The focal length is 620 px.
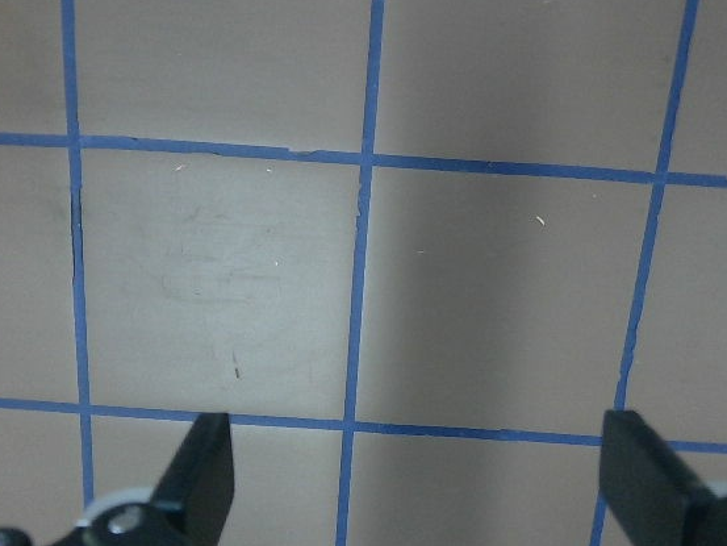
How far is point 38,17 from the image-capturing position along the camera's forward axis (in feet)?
1.57

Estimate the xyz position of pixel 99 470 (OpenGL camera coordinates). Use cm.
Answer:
(-24.3, -18.2, -56.8)

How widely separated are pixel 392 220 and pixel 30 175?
299 millimetres

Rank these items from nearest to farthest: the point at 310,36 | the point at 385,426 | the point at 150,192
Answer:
the point at 310,36, the point at 150,192, the point at 385,426

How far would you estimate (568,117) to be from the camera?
0.49 metres

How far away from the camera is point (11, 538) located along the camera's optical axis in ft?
0.32

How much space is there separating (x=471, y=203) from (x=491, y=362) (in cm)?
14.1

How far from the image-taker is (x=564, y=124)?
48.8 centimetres

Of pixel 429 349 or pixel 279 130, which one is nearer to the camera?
pixel 279 130

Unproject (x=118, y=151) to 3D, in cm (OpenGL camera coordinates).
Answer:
(-19.8, 9.8, -50.2)

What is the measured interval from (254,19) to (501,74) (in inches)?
7.74

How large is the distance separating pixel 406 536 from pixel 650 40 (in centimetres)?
47.6

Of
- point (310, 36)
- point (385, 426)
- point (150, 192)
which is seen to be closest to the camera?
point (310, 36)

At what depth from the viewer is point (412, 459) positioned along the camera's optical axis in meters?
0.56

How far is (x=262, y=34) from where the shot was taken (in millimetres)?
478

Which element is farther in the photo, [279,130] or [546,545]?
[546,545]

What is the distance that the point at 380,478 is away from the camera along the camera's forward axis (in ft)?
1.85

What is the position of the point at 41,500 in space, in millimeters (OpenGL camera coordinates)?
(-301, -213, -577)

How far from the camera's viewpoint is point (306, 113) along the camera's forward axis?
0.49 metres

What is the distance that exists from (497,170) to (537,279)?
99mm

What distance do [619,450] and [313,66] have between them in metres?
0.41

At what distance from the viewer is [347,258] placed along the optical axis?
1.697ft

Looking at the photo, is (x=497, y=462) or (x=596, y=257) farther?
(x=497, y=462)
